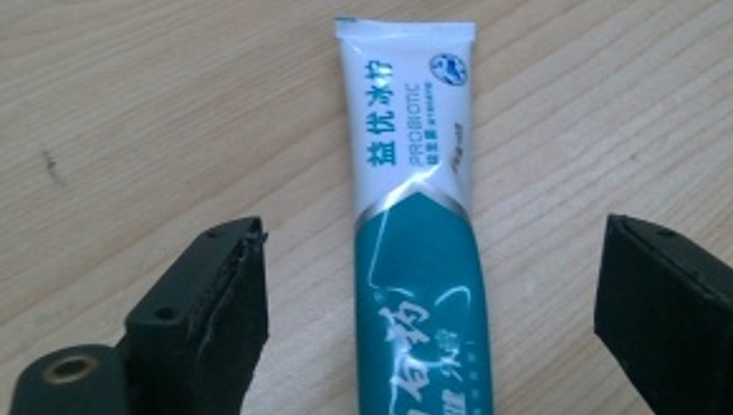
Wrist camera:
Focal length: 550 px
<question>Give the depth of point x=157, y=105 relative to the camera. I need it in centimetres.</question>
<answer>19.3</answer>
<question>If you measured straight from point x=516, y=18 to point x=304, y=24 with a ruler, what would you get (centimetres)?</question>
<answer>7.6</answer>
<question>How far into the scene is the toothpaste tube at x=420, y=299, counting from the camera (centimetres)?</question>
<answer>14.2</answer>
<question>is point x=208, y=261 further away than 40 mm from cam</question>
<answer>Yes</answer>
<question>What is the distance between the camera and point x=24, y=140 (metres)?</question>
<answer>0.193</answer>
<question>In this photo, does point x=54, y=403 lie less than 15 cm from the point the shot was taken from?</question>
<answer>Yes</answer>
